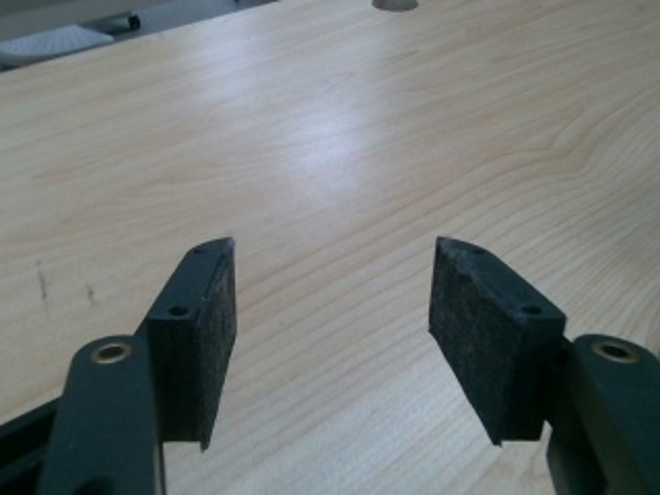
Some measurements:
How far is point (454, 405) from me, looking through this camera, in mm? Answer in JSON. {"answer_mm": 182}
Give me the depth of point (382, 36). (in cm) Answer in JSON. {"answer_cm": 42.6}
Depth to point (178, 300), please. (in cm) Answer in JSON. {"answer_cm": 7.5}
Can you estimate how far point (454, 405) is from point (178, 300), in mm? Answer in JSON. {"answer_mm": 141}
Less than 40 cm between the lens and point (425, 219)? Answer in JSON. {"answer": true}
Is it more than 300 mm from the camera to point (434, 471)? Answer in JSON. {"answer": false}
